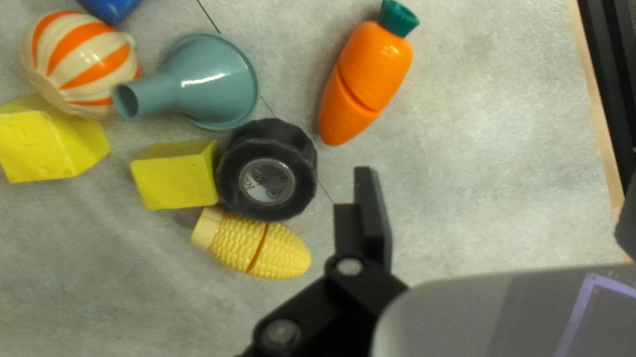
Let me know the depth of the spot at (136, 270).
about 32.5 centimeters
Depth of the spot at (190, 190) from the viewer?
about 24.8 centimeters
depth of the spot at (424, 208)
about 29.3 centimeters
